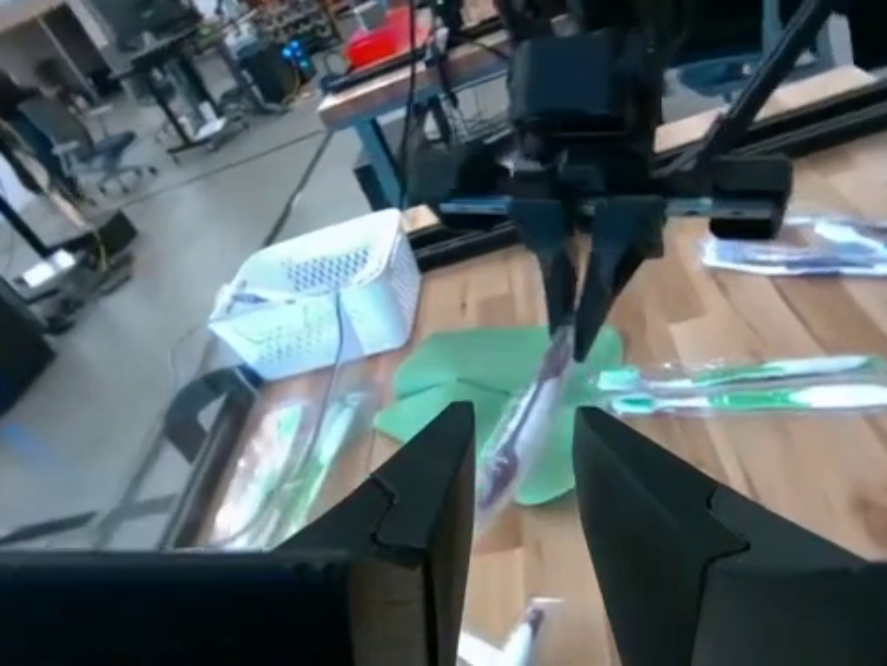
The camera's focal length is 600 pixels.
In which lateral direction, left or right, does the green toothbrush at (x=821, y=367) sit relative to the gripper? Right.
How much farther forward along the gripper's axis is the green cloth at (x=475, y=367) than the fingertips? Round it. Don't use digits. Thirty-seven centimetres.
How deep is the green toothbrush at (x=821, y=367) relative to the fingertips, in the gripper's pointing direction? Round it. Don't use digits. Twenty-seven centimetres.
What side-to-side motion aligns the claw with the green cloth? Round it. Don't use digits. Left: one centimetre.
